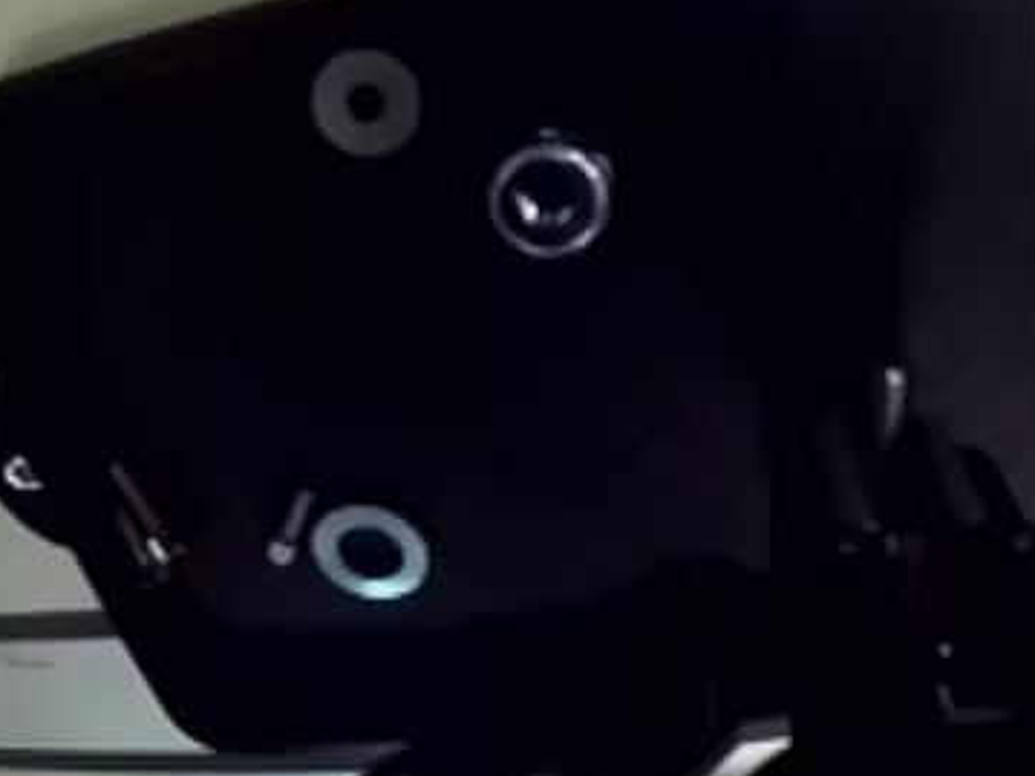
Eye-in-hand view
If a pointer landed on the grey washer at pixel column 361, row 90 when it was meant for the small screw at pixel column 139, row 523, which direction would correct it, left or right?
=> left
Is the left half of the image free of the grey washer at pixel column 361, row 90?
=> no
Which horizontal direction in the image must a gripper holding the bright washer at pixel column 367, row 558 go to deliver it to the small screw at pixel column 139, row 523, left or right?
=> left
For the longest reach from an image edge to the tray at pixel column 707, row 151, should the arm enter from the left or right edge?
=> left
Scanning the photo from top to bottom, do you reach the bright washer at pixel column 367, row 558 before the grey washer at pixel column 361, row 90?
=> no
